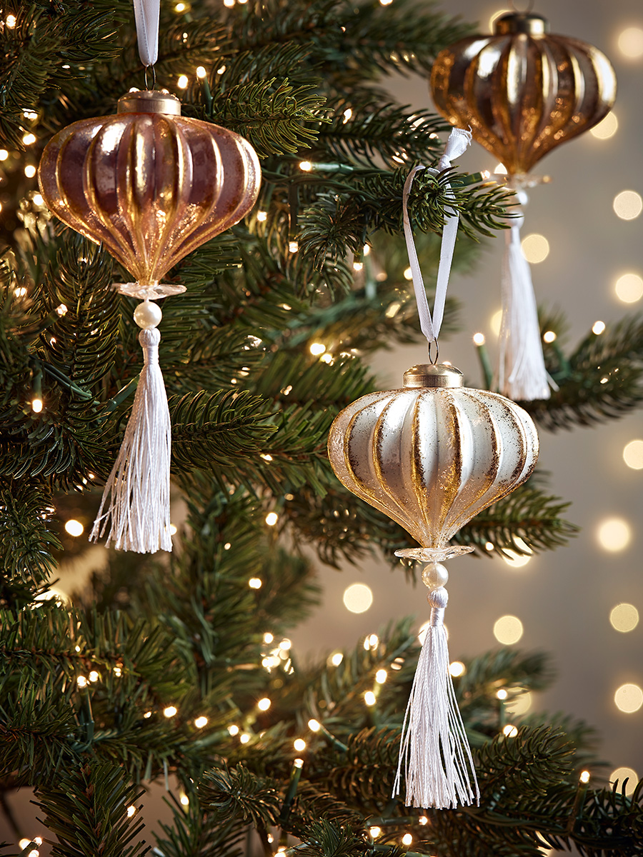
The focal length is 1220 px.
### From the camera, how far is the white ribbon at pixel <446, 244>?
[A] 368.8 centimetres [B] 94.1 centimetres [C] 186.3 centimetres [D] 47.6 centimetres
D

### How far away does point <438, 460> sit from the point where this was shot?
[A] 44.7 centimetres [B] 74.4 centimetres
A

### How much further from the lens than the gold metal cap at pixel <149, 103> is point <356, 703>?
[A] 32.4 centimetres [B] 67.9 centimetres [C] 15.4 centimetres
C

### Depth reading at the white tassel at pixel <141, 463>?
[A] 44.5 centimetres [B] 21.1 centimetres [C] 10.0 centimetres
A

### Tell me the distance from the viewpoint to the amber gold bauble at pixel <148, 181>.
[A] 21.5 centimetres [B] 43.2 centimetres [C] 86.7 centimetres [D] 10.7 centimetres
B

### Need depth of point <517, 435> from the camera.
[A] 91.3 centimetres [B] 45.5 centimetres [C] 183.0 centimetres
B

### Distance between point <236, 658> and the amber gold bauble at pixel <148, 181> please
[A] 18.4 centimetres [B] 26.6 centimetres
B

